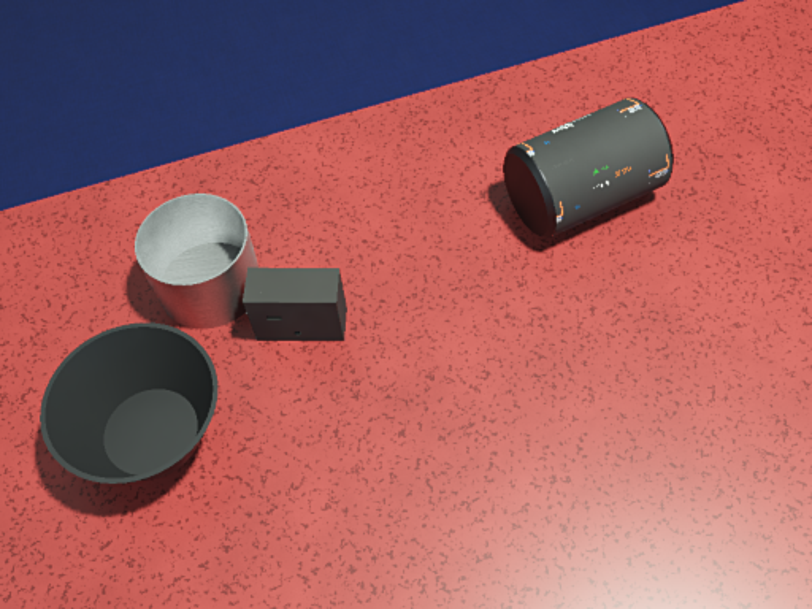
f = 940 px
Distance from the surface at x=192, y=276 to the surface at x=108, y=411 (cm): 12 cm
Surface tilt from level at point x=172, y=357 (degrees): 66°
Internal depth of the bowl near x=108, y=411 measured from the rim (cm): 5 cm
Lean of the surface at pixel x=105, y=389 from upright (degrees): 24°
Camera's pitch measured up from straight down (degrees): 32°
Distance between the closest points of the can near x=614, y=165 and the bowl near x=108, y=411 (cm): 26 cm
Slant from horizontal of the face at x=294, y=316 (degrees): 90°
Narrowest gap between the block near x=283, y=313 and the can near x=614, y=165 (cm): 15 cm
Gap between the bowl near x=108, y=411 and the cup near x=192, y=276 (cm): 3 cm
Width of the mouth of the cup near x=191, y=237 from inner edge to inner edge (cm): 8 cm
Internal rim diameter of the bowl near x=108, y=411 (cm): 11 cm
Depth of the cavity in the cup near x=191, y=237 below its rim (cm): 6 cm
